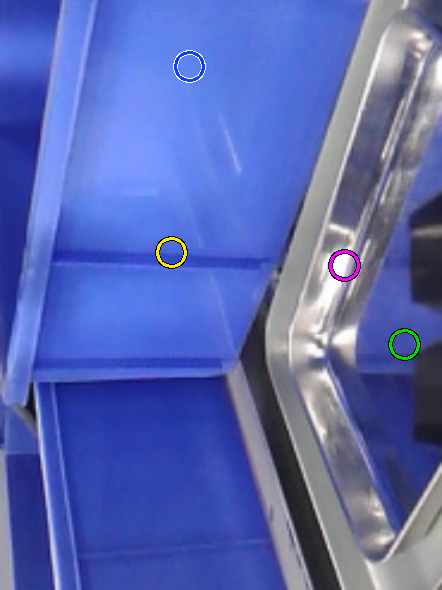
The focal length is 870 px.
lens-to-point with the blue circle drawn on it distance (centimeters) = 48.9
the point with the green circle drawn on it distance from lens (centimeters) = 47.4
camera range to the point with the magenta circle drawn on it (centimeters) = 52.7
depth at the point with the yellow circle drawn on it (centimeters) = 58.0
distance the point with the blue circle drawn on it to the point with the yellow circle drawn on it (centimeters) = 13.4
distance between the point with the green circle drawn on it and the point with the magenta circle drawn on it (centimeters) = 7.4
